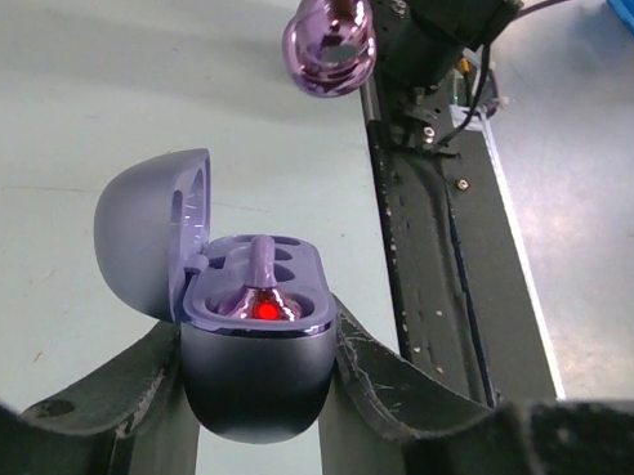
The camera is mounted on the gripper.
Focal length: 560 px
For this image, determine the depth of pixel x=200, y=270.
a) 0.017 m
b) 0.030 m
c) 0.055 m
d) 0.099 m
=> d
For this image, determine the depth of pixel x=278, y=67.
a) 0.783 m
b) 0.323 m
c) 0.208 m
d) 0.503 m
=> d
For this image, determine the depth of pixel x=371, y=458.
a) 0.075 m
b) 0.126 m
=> a
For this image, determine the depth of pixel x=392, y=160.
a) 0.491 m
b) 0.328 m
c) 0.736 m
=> a
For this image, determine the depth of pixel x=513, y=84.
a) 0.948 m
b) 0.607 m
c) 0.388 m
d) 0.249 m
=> b
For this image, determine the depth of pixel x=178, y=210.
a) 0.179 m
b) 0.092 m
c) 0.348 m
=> b
